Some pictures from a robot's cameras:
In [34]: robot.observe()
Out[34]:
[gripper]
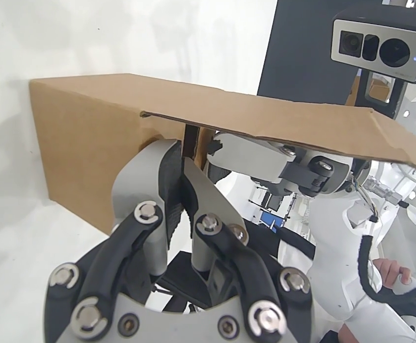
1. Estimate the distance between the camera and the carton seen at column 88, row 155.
116 millimetres
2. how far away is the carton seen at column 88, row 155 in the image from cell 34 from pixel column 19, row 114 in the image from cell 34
47 millimetres
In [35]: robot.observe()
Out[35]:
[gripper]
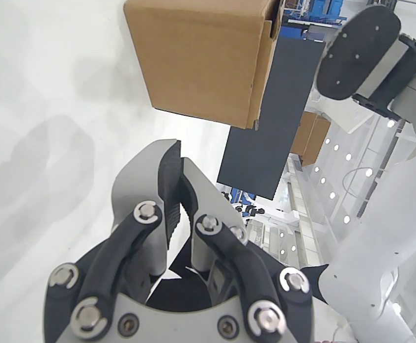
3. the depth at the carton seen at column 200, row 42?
130 millimetres
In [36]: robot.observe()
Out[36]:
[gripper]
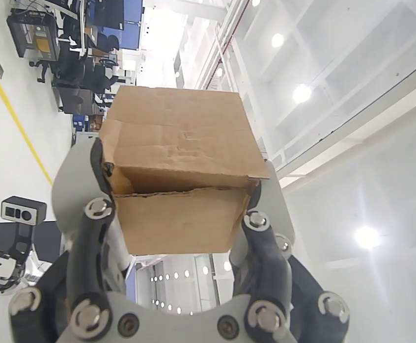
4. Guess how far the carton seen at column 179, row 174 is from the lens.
100 millimetres
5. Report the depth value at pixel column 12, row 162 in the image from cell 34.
119 millimetres
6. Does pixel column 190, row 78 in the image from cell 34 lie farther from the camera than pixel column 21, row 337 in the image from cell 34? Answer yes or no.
yes
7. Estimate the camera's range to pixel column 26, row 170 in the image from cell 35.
97 millimetres
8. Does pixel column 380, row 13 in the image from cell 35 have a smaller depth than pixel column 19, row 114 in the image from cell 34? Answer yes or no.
no
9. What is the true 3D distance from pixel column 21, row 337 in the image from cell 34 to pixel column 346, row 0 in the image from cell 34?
1186 millimetres
